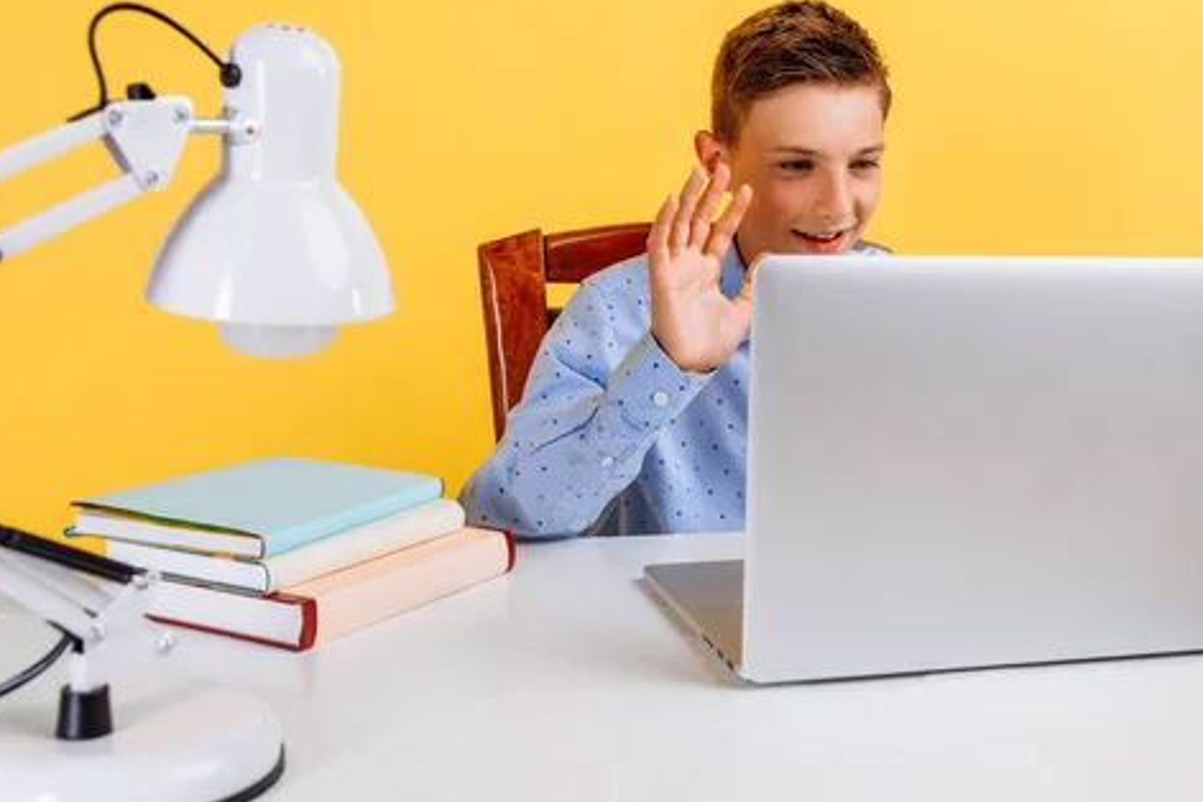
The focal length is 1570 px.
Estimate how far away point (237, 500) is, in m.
1.04
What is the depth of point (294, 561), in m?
1.01
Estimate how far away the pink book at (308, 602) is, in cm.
98.2
